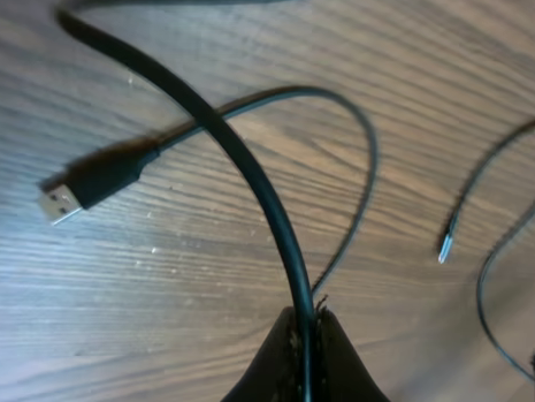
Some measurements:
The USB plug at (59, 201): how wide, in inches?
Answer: roughly 0.7 in
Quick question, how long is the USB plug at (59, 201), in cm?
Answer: roughly 5.4 cm
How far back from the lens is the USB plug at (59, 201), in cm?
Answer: roughly 15.7 cm
